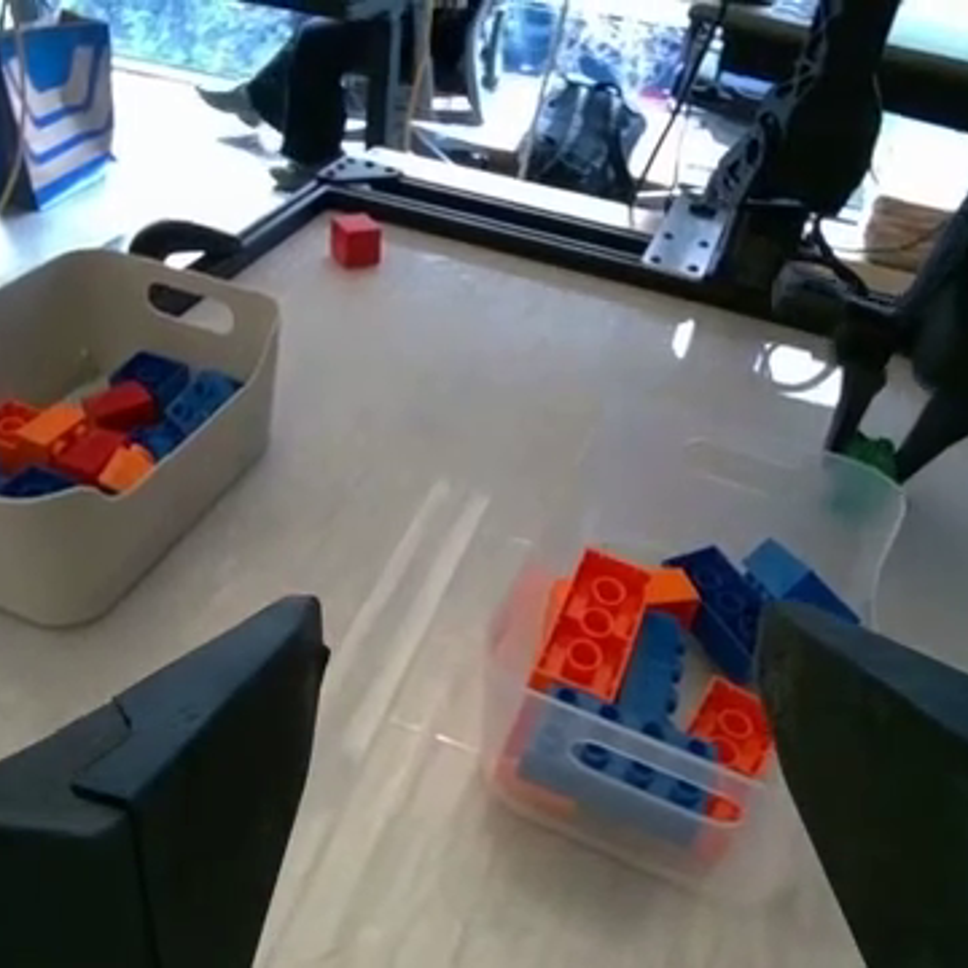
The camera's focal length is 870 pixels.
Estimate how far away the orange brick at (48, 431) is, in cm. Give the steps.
True size ≈ 3.7 cm
Endpoints: (23, 455), (76, 406)
Size in pixels = √((76 - 23)² + (455 - 406)²) = 72 px
Distance = focal length × true size / size in pixels = 870 × 3.7 / 72 = 44.7 cm
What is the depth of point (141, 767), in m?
0.065
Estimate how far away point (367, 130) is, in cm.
222.8
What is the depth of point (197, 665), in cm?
8.4
